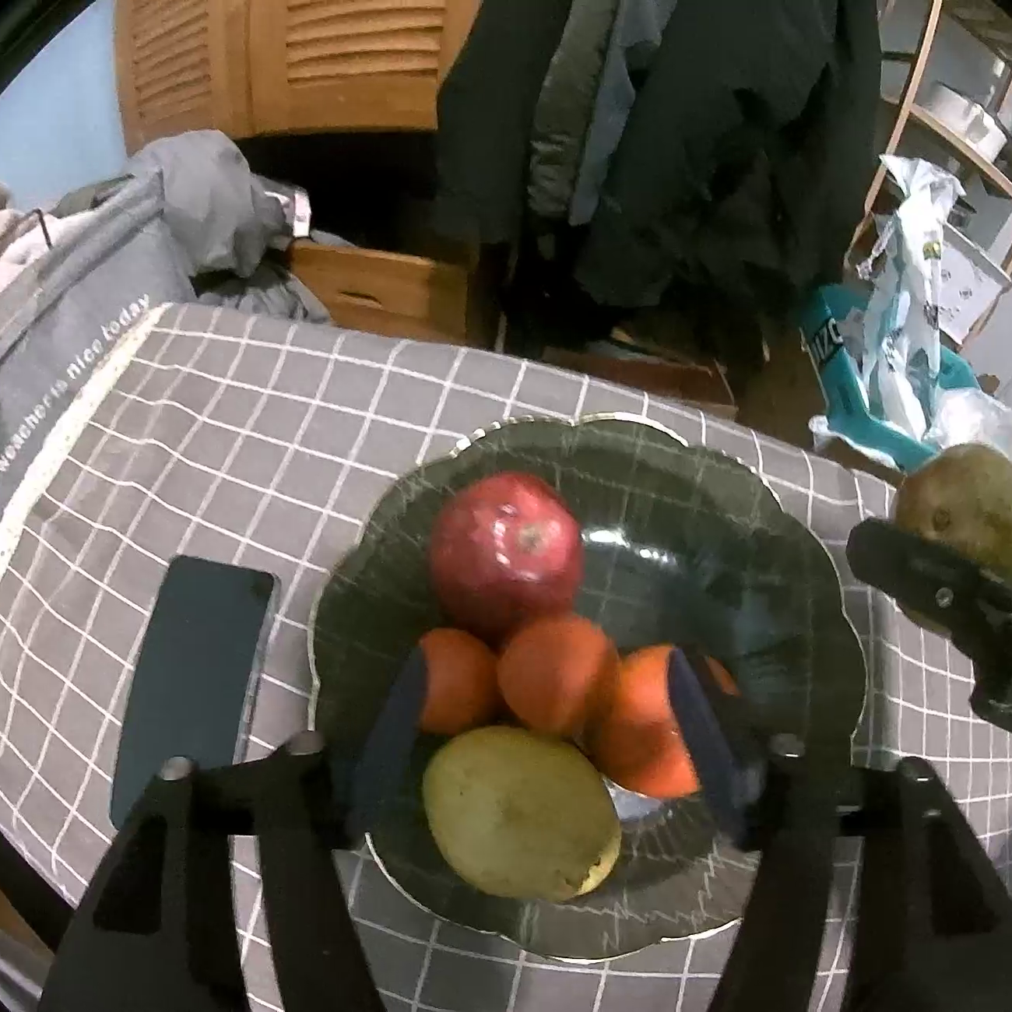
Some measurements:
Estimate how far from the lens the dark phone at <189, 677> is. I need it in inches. 7.2
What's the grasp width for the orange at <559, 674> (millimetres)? 39
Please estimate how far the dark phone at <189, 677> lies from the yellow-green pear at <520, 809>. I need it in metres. 0.176
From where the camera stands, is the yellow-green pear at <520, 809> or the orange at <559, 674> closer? yellow-green pear
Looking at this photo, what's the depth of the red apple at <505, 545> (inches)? 7.4
